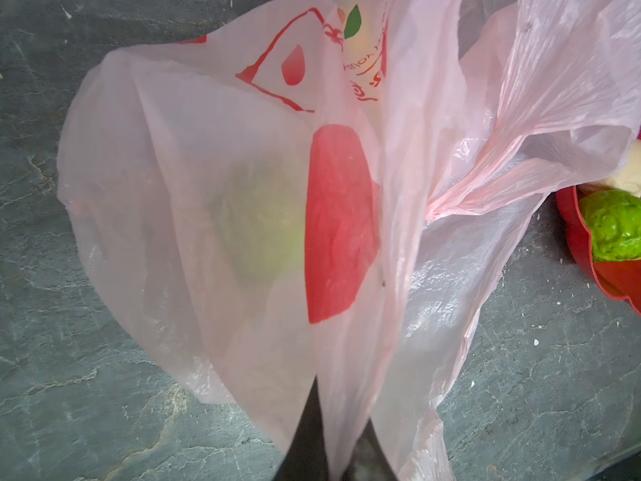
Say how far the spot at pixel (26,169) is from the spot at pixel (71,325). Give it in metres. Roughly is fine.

0.10m.

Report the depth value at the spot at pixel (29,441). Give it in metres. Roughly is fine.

0.18m.

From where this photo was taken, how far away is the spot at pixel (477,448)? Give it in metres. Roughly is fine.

0.28m.

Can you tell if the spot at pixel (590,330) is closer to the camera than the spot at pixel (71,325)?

No.

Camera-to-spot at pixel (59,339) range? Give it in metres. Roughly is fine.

0.18m.

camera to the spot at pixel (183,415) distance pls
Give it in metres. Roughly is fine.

0.20m.

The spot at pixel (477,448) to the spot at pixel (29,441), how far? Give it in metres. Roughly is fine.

0.36m.

